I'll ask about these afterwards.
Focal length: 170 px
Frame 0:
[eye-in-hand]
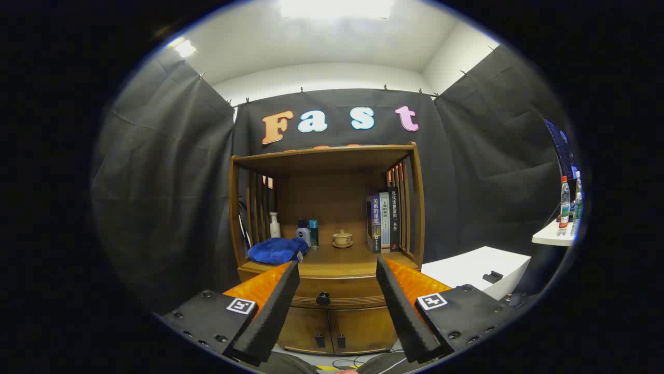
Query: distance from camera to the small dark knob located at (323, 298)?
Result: Roughly 40.1 cm.
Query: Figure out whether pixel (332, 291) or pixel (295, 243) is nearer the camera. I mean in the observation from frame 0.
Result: Pixel (332, 291).
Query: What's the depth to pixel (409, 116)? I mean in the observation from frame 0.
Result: Roughly 140.1 cm.
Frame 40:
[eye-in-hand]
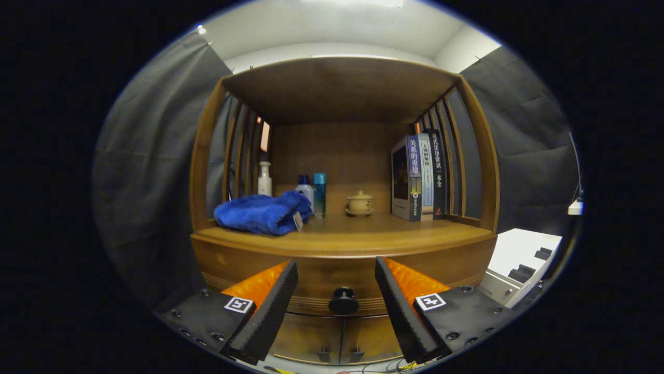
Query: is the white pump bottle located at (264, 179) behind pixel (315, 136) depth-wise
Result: No.
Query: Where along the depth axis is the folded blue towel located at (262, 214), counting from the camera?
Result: Roughly 27.2 cm.
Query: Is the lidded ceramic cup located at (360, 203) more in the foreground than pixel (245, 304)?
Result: No.
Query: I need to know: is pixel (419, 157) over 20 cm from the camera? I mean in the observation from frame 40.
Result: Yes.
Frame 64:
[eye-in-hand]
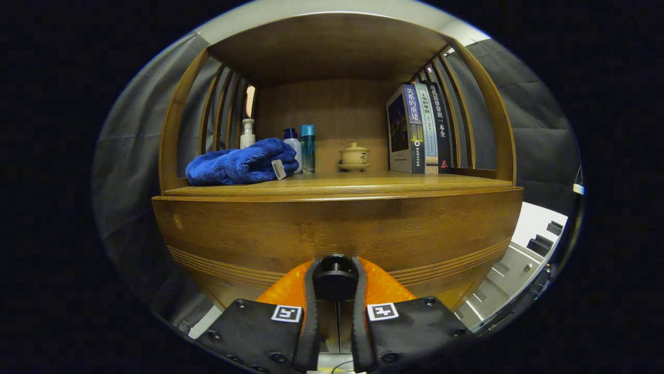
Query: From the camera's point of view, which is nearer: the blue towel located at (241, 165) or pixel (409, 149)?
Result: The blue towel located at (241, 165).
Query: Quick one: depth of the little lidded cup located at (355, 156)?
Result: Roughly 43.1 cm.
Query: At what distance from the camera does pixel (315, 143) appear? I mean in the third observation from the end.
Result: Roughly 143.1 cm.
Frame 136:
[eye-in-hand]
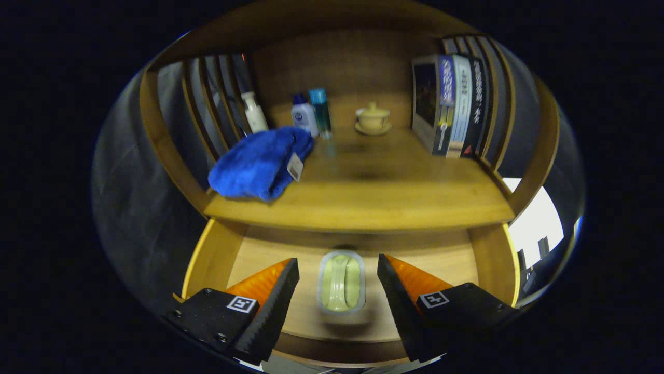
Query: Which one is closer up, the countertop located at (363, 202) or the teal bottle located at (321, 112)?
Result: The countertop.
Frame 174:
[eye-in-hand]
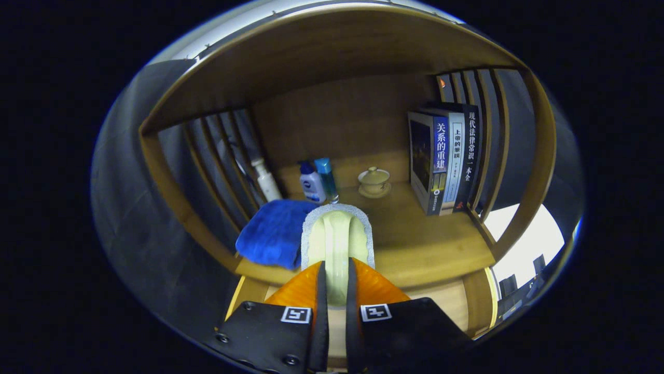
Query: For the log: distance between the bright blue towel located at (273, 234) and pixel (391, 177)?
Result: Roughly 39.7 cm.
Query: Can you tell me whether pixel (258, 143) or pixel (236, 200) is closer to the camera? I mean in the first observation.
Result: Pixel (236, 200).
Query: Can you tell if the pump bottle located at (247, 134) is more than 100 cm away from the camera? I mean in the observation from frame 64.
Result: No.
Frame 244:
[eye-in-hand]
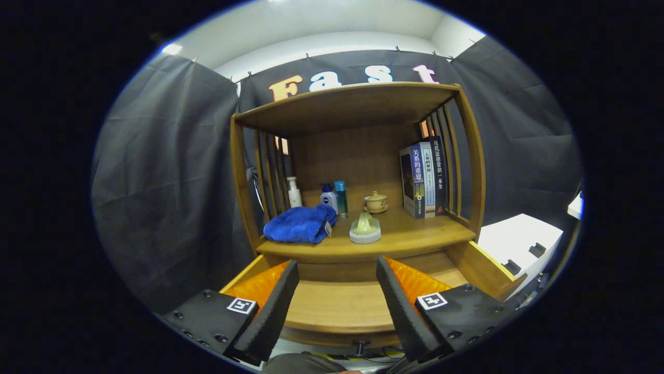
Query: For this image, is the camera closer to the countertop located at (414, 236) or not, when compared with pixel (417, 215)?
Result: Yes.
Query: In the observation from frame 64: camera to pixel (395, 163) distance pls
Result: Roughly 44.8 cm.
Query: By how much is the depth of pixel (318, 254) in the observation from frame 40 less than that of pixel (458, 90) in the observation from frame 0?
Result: 93.0 cm.
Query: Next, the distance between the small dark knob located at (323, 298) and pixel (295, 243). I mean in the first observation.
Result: Roughly 24.4 cm.
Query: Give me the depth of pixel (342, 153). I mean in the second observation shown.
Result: Roughly 60.3 cm.
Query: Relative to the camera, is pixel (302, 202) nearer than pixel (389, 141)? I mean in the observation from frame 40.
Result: Yes.
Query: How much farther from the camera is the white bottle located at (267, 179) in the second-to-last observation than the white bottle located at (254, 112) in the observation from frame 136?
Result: 10.2 cm.
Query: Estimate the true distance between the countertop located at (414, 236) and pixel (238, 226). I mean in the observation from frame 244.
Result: Roughly 109.3 cm.
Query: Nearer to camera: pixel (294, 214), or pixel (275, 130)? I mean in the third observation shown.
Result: Pixel (294, 214).
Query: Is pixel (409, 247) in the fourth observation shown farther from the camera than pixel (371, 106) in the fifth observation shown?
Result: No.
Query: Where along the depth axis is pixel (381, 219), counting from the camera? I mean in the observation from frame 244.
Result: Roughly 54.2 cm.
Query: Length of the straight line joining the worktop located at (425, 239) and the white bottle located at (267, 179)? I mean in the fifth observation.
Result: Roughly 43.7 cm.
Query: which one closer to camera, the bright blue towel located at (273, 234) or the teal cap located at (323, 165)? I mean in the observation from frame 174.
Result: The bright blue towel.
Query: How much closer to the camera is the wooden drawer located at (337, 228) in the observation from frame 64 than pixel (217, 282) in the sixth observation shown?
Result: 52.1 cm.
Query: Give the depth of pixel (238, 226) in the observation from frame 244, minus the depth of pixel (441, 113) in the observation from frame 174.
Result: 78.1 cm.
